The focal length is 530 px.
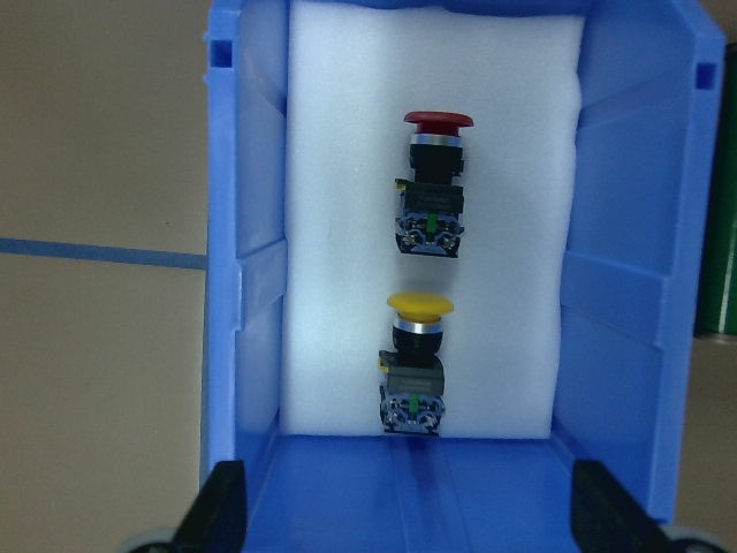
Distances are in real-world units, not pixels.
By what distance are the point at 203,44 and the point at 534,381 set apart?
294 millimetres

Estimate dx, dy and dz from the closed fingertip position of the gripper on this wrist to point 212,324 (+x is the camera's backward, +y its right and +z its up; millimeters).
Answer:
(-59, -78, 39)

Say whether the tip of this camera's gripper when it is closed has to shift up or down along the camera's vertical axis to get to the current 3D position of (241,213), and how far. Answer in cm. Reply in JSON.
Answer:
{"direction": "up", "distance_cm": 8.5}

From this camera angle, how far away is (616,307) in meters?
0.257

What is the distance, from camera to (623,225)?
0.842 ft

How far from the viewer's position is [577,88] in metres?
0.308

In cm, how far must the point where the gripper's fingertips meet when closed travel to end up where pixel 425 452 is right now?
17.0

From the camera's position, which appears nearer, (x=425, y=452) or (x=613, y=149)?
(x=613, y=149)

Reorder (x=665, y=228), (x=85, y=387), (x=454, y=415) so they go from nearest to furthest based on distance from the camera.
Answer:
(x=665, y=228) < (x=454, y=415) < (x=85, y=387)

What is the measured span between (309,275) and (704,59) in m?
0.220

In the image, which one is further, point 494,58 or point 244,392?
point 494,58

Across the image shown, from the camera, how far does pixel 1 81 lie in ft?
1.097

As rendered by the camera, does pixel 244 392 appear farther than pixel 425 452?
No

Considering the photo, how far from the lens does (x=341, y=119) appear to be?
1.027ft

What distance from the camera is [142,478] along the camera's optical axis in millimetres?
372

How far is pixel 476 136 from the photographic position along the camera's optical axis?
1.031 feet

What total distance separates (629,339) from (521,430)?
0.111 meters

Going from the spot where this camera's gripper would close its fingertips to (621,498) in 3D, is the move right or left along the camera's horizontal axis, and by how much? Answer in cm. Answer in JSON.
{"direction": "right", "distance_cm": 4.5}

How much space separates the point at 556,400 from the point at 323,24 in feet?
0.860

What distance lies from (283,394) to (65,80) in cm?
24.1

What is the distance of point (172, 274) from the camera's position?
1.159ft

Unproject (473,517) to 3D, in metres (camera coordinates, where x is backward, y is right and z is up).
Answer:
(-0.264, 0.051, -0.118)

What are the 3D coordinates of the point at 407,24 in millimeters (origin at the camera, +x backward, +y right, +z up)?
(-307, 20, 146)

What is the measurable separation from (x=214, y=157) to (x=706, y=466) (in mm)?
390

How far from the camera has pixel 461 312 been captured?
0.326 metres

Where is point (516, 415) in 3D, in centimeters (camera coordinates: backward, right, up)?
(-33.2, 9.0, -8.5)

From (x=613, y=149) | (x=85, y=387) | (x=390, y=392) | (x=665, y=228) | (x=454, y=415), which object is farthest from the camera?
(x=85, y=387)
